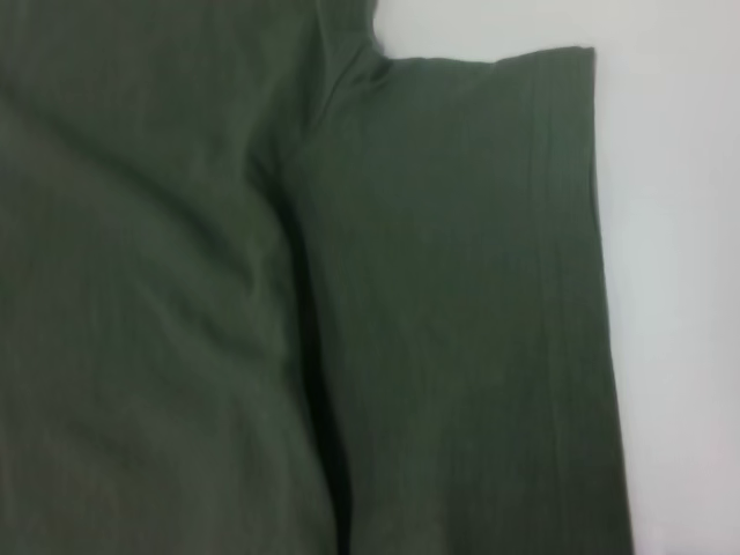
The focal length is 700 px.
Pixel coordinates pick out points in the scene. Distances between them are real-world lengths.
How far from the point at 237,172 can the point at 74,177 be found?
104 millimetres

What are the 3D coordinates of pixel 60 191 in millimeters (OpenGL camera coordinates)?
(-151, 42, -337)

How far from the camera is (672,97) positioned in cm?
23.1

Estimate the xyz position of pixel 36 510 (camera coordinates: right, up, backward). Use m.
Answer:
(-0.139, -0.094, -0.288)

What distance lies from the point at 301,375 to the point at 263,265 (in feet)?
0.152

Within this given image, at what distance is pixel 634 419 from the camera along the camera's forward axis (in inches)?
8.25

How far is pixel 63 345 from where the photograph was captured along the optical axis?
0.308 meters

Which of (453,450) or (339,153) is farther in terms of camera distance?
(339,153)

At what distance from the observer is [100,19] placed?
1.188 ft

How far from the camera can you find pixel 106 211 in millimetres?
320

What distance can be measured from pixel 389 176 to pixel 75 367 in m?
0.158

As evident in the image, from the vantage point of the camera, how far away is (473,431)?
0.737 ft

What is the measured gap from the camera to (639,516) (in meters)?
0.202

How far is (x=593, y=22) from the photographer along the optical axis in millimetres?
249

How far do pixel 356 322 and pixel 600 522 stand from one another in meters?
0.103

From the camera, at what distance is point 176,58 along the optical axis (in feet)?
1.084

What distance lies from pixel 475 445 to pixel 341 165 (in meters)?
0.118

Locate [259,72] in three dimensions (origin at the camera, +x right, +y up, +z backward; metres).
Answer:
(-0.051, 0.089, -0.303)

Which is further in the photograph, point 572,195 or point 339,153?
point 339,153

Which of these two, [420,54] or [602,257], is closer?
[602,257]

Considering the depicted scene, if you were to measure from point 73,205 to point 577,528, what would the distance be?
259mm
